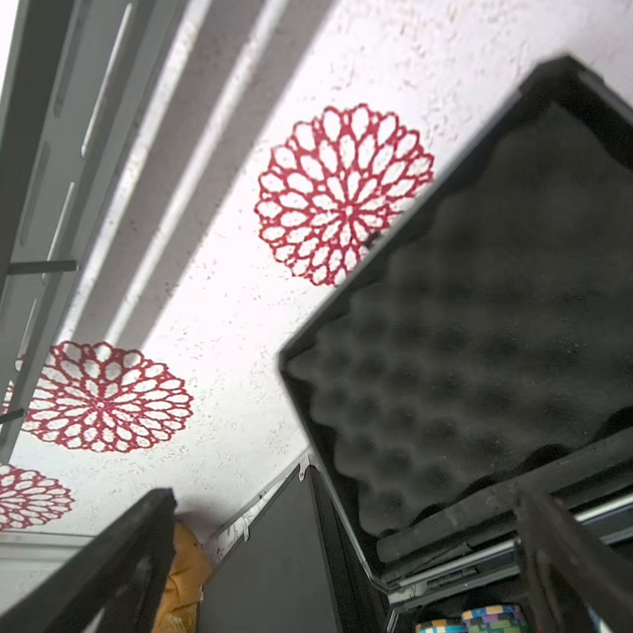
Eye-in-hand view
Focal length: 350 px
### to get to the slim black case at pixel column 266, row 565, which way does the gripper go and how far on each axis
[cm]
9.5cm to the left / 34.0cm down / 17.9cm forward.

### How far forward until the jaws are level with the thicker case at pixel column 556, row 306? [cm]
14.0cm.

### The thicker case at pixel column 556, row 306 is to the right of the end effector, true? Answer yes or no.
Yes.

